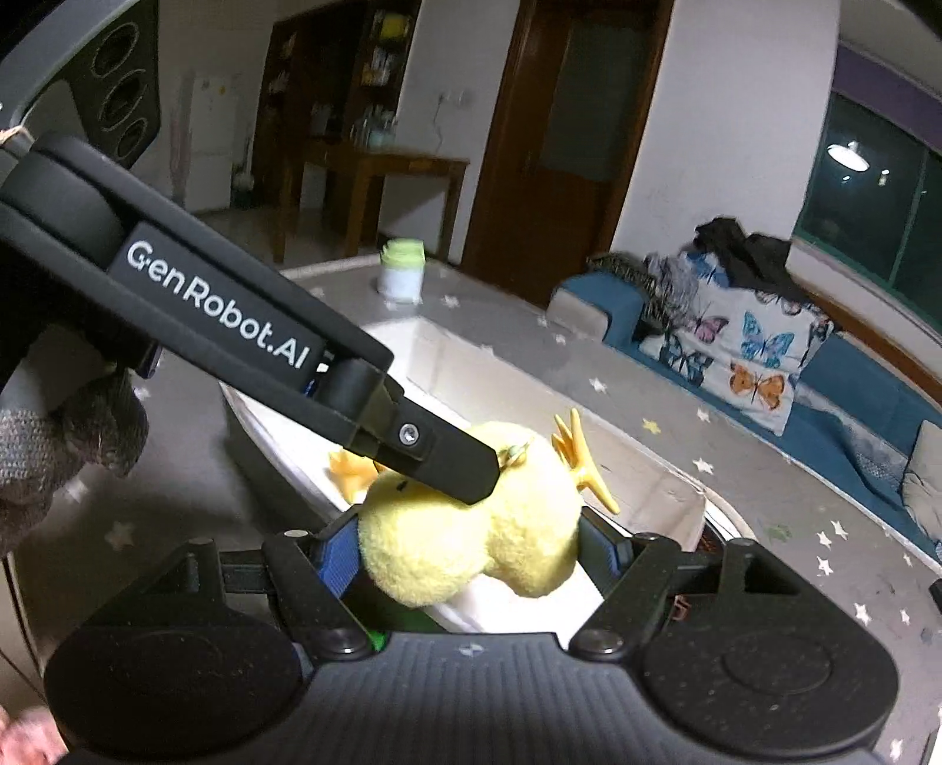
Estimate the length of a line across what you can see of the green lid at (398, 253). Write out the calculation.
True size ≈ 5.8 cm
Edge pixels: (381, 253), (424, 253)
Size in the image = 424 - 381 = 43 px
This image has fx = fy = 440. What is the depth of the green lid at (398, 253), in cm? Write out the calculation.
Distance = focal length * true size / size in the image = 440 * 5.8 / 43 = 59.3 cm
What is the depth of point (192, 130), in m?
2.696
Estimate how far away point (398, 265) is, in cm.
56.1
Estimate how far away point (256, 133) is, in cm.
339.0
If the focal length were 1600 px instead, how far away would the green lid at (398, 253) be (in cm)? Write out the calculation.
Distance = focal length * true size / size in the image = 1600 * 5.8 / 43 = 215.8 cm
